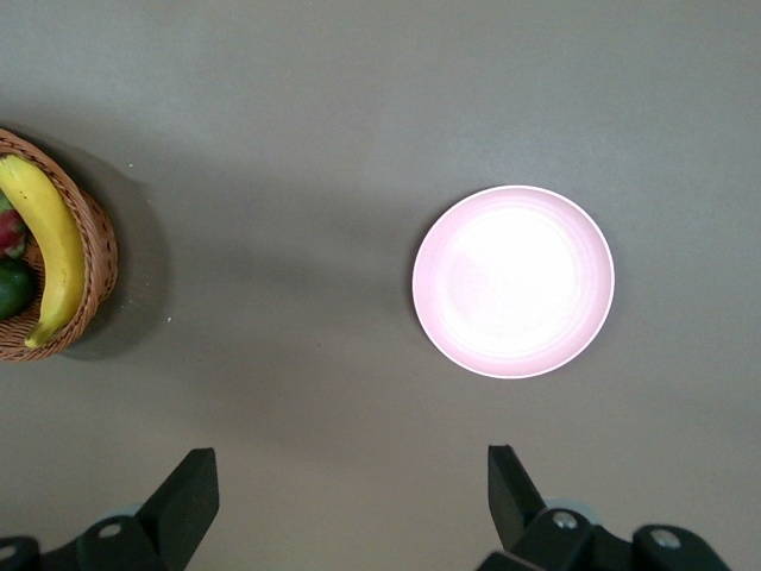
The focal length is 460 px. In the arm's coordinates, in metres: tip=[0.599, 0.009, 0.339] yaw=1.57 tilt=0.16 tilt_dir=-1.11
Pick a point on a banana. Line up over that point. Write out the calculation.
Banana: pixel (27, 187)
Where the gripper would land: (415, 287)
Error right in the image ≈ -0.355 m
Error up in the image ≈ 0.105 m
Image right, in the arm's axes = (cos(yaw), sin(yaw)) = (cos(1.57), sin(1.57)) = (0.001, 1.000)
Image up, in the arm's axes = (-sin(yaw), cos(yaw)) = (-1.000, 0.001)
Move = error right × image right + error up × image up = -0.355 × (0.001, 1.000) + 0.105 × (-1.000, 0.001) = (-0.105, -0.355) m
Goal = tip + move = (0.599, 0.009) + (-0.105, -0.355) = (0.494, -0.346) m
Length of the move = √((-0.105)² + (-0.355)²) = 0.370 m
Lined up already (within 0.02 m)? 0.370 ≥ 0.02, so no
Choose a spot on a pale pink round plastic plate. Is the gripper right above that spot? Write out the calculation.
Pale pink round plastic plate: pixel (514, 280)
Where the gripper would land: (415, 287)
Error right in the image ≈ 0.100 m
Error up in the image ≈ 0.006 m
Image right, in the arm's axes = (cos(yaw), sin(yaw)) = (cos(1.57), sin(1.57)) = (0.001, 1.000)
Image up, in the arm's axes = (-sin(yaw), cos(yaw)) = (-1.000, 0.001)
Move = error right × image right + error up × image up = 0.100 × (0.001, 1.000) + 0.006 × (-1.000, 0.001) = (-0.006, 0.100) m
Goal = tip + move = (0.599, 0.009) + (-0.006, 0.100) = (0.593, 0.109) m
Length of the move = √((-0.006)² + 0.100²) = 0.100 m
Lined up (within 0.02 m)? 0.100 ≥ 0.02, so no
